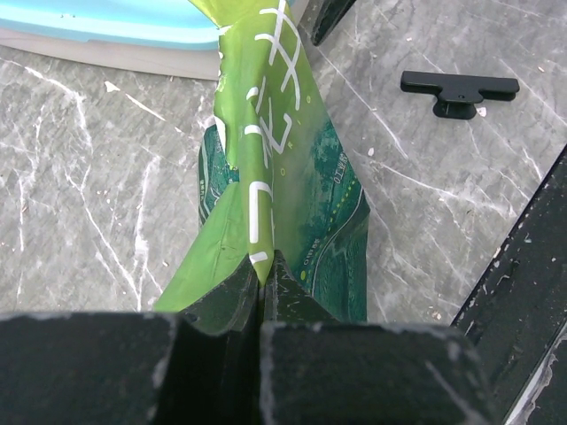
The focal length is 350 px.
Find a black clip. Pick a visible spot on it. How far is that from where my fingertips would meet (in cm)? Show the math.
Where the fingertips would meet: at (268, 256), depth ≈ 14.9 cm
Black clip: at (457, 93), depth ≈ 30.4 cm
Forward = object depth - fingertip depth = 30.4 - 14.9 = 15.5 cm
Right of the fingertips ≈ 16.1 cm
Down from the fingertips ≈ -12.5 cm
Straight-line distance = √(forward² + right² + down²) = √(15.5² + 16.1² + (-12.5)²) = 25.6 cm
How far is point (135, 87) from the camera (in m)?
0.381
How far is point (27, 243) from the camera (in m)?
0.352
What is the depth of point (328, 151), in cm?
18.9
